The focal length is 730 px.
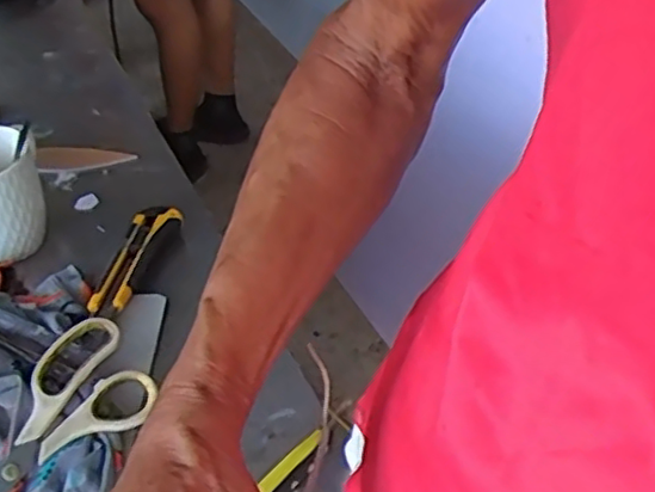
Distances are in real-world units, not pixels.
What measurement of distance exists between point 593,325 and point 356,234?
0.175 m

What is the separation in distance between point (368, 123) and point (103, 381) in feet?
0.876

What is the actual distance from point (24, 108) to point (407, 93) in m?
0.597

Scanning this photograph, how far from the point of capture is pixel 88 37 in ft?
3.282

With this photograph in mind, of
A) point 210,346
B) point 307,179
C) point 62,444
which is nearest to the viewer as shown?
point 210,346

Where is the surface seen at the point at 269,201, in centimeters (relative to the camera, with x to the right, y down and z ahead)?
(-2.9, -2.2, 36.0)

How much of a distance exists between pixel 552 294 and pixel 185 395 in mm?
154

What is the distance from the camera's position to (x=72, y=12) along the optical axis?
105.7 centimetres

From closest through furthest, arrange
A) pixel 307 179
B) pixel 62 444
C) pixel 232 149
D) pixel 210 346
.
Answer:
pixel 210 346, pixel 307 179, pixel 62 444, pixel 232 149

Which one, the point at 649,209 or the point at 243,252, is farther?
the point at 243,252

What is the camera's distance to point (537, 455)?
0.242 m

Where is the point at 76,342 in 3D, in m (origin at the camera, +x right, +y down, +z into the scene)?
(-0.186, 0.071, 0.532)

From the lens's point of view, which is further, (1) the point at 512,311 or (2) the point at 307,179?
(2) the point at 307,179

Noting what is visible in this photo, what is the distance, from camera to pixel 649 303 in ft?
0.706

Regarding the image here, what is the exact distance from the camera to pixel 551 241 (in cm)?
23.4

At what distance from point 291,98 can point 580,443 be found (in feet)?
0.761

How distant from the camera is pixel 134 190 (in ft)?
2.357

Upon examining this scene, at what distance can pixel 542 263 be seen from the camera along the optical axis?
241mm

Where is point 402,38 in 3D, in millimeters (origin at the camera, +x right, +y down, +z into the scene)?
(38, -106, 374)

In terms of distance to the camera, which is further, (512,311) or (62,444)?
(62,444)

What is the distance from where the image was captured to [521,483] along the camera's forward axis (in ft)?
0.795

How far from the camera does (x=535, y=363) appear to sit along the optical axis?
250 mm
